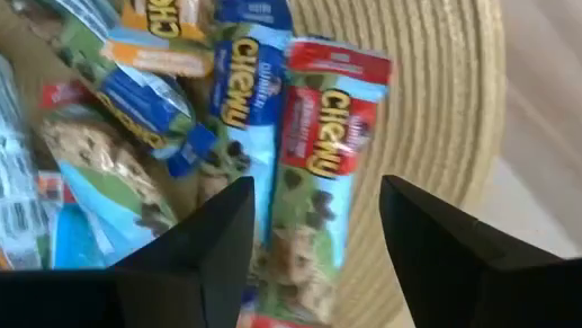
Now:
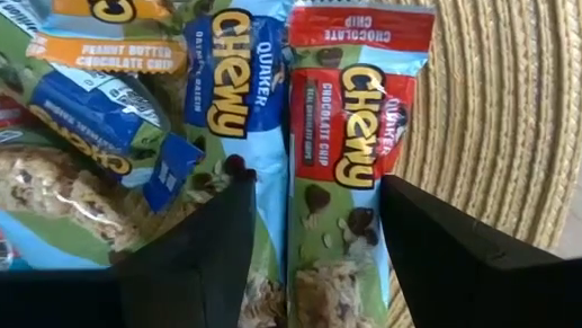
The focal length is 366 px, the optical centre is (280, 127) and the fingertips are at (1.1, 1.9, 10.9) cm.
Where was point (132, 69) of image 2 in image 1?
[172, 72]
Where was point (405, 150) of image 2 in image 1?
[366, 155]
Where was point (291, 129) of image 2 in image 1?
[281, 128]
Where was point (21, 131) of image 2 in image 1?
[87, 109]
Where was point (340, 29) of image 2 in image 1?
[326, 63]
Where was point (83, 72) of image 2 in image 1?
[138, 72]
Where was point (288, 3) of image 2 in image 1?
[287, 38]
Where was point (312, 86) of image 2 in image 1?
[299, 100]
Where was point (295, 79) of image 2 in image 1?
[289, 93]
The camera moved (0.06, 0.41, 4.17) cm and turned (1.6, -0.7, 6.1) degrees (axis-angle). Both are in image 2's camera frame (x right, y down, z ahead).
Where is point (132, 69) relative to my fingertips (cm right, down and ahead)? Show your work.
Same point in image 1: (172, 72)
Lens distortion: small
With the camera's turn undone = (172, 72) rotated by (-1.6, 0.7, -6.1) degrees = (173, 94)
Parallax in x = 173 - 132 = 41 px
Pixels from centre = 173 - 280 = -107 px
Depth = (focal length · move right - pixels from centre · move ahead) / parallax = (366 · 0.06 - (-107) · 4.17) / 41 = (21.96 - (-446.19)) / 41 = 468.15 / 41 = 11.4 cm
Right of the camera = (x - centre x) · depth / focal length = (132 - 280) · 11.4 / 366 = -4.6 cm
Down from the camera = (y - centre y) · depth / focal length = (69 - 127) · 11.4 / 366 = -1.8 cm
From the fingertips = (right, down, depth) - fingertips = (-4.6, -1.8, 11.4) - (1.1, 1.9, 10.9) = (-5.7, -3.7, 0.5) cm
If I closed now, would that point be between the fingertips? no
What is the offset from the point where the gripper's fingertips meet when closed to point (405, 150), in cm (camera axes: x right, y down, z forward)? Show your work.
Same point in image 1: (366, 155)
Lens distortion: small
With the camera's turn undone = (366, 155) rotated by (-1.6, 0.7, -6.1) degrees = (374, 156)
Parallax in x = 374 - 405 = -31 px
Pixels from centre = 374 - 280 = 94 px
Depth = (focal length · move right - pixels from centre · move ahead) / parallax = (366 · 0.06 - 94 · 4.17) / (-31) = (21.96 - 391.98) / (-31) = -370.02 / (-31) = 11.9 cm
Right of the camera = (x - centre x) · depth / focal length = (405 - 280) · 11.9 / 366 = 4.1 cm
Down from the camera = (y - centre y) · depth / focal length = (150 - 127) · 11.9 / 366 = 0.7 cm
From the fingertips = (right, down, depth) - fingertips = (4.1, 0.7, 11.9) - (1.1, 1.9, 10.9) = (3.0, -1.2, 1.0) cm
If I closed now, would that point be between the fingertips? maybe
